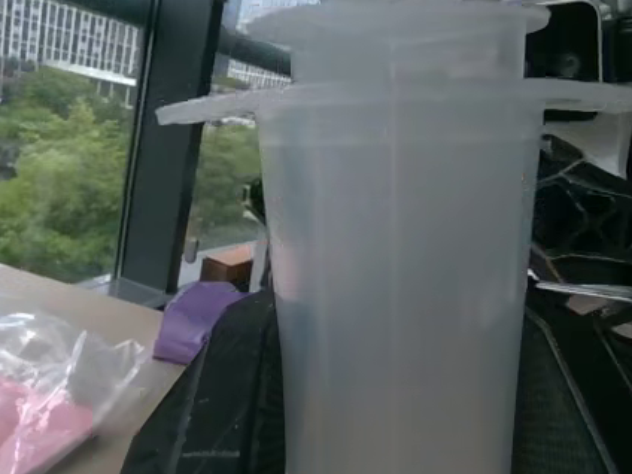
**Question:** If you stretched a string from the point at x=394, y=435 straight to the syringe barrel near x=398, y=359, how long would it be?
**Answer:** Just about 1.1 centimeters.

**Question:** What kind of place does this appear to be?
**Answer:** It is an indoor spot with a light tan surface beside a large window.

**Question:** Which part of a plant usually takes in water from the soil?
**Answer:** The roots usually take in water from the soil.

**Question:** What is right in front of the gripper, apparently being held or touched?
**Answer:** A translucent plastic, tube-like object

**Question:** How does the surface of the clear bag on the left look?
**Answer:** Shiny and crinkled

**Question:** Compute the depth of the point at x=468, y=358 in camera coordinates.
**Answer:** 7.2 centimeters or so.

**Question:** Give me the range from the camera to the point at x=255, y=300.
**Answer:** Depth: 8.6 centimeters.

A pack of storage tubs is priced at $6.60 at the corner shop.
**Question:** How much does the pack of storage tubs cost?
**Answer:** The pack of storage tubs costs $6.60.

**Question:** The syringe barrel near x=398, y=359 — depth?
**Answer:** Close to 7.2 centimeters.

